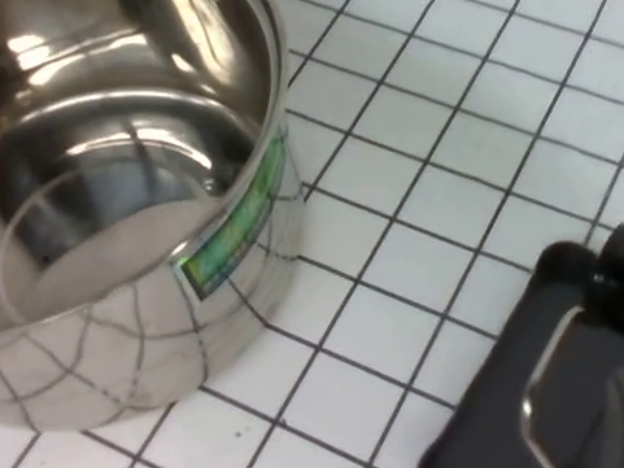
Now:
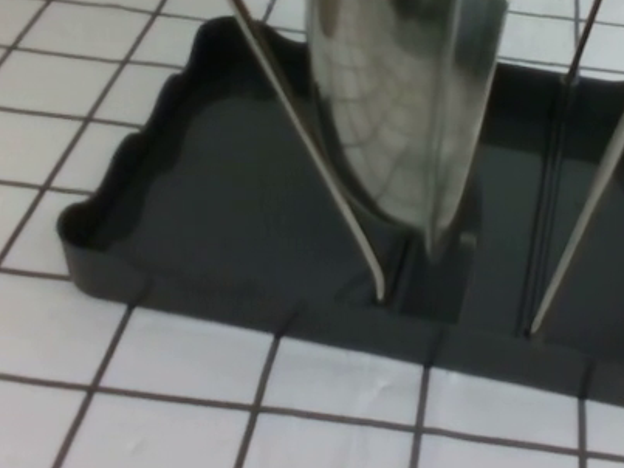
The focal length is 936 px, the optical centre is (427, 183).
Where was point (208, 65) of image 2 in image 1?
[546, 279]
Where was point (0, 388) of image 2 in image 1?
out of view
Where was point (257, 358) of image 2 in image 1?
out of view
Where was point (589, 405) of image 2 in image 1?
out of view
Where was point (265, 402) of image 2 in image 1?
out of view
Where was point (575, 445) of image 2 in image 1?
out of view
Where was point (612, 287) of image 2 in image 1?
out of view
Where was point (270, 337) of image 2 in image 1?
out of view
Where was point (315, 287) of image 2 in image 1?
out of view
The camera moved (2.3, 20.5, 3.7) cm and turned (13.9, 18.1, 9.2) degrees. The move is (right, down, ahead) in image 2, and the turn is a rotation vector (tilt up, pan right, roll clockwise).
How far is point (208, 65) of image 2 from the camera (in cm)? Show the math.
Match in image 1: (546, 279)
Lens distortion: small
Without the rotation = (546, 279) rotated by (-13.9, -18.1, -9.2) degrees = (280, 524)
Disparity in y = 524 - 65 = 459 px
Pixels from centre = 524 - 183 = 341 px
Depth = (focal length * move down - pixels from centre * move ahead) / disparity = (936 * 20.5 - 341 * 3.7) / 459 = (19188 - 1261.7) / 459 = 17926.3 / 459 = 39.1 cm
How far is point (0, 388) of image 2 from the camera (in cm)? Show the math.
Match in image 1: out of view, so can't triangulate
Depth ~ 28.3 cm
